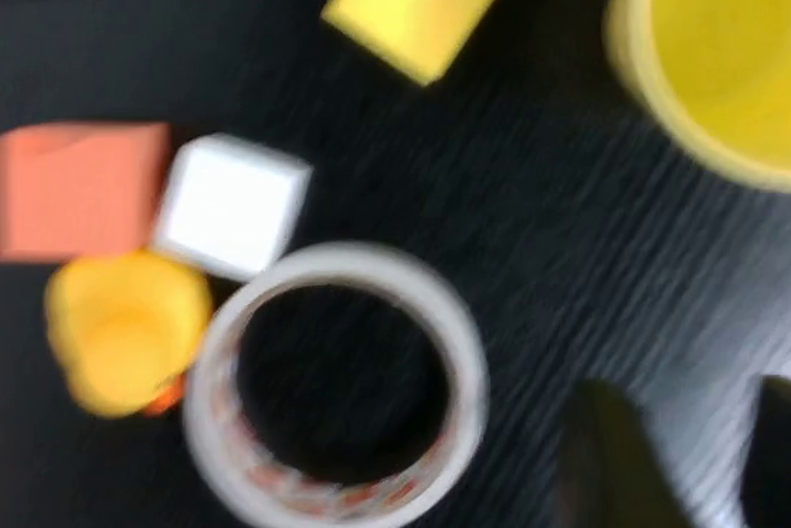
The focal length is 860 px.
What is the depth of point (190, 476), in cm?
30.6
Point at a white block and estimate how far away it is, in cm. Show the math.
Location: (233, 198)
Edge pixels: (167, 187), (292, 227)
Size in pixels = √((292 - 167)² + (227 - 187)²) = 131 px
True size ≈ 4.3 cm
Depth = focal length × true size / size in pixels = 860 × 4.3 / 131 = 28.2 cm
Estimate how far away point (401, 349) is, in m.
0.29
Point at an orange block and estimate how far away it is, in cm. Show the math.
Location: (75, 186)
Edge pixels: (80, 124), (80, 254)
Size in pixels = 254 - 124 = 130 px
True size ≈ 4.1 cm
Depth = focal length × true size / size in pixels = 860 × 4.1 / 130 = 27.1 cm
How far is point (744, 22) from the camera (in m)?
0.27
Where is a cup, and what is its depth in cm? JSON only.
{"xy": [705, 30], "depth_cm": 27.0}
